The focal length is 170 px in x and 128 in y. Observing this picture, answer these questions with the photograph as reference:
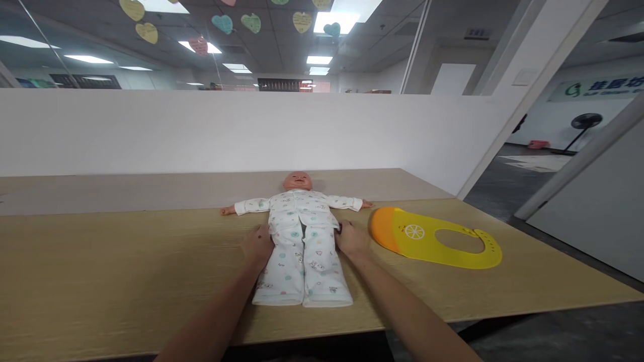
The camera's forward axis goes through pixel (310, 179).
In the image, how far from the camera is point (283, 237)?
14.96 inches

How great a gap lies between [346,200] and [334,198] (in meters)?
0.043

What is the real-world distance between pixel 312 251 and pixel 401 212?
358 mm

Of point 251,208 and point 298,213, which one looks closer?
point 298,213

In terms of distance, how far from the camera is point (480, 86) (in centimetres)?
82.4

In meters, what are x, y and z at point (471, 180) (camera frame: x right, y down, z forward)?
(1.065, 0.011, 1.089)

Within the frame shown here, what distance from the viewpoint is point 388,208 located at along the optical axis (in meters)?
0.562

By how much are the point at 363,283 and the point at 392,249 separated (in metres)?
0.133

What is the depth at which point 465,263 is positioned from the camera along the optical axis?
1.211ft

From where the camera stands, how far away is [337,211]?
553 mm

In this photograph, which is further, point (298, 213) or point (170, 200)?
point (170, 200)

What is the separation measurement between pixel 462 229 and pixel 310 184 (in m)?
0.491

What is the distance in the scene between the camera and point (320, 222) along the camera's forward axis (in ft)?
1.334

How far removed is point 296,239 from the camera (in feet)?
1.264

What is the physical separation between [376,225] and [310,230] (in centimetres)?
21.1

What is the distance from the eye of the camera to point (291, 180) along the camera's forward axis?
598 mm

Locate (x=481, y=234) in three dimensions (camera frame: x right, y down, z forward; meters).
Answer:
(0.471, 0.203, 0.455)

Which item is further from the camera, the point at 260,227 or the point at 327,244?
the point at 260,227

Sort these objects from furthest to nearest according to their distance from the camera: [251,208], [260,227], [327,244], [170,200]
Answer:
[170,200]
[251,208]
[260,227]
[327,244]

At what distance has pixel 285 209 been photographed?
45.5 cm

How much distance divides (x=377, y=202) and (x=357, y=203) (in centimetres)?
9.3

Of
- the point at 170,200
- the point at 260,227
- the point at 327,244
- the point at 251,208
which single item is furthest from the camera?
the point at 170,200

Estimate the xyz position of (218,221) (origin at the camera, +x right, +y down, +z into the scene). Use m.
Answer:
(-0.291, 0.178, 0.519)
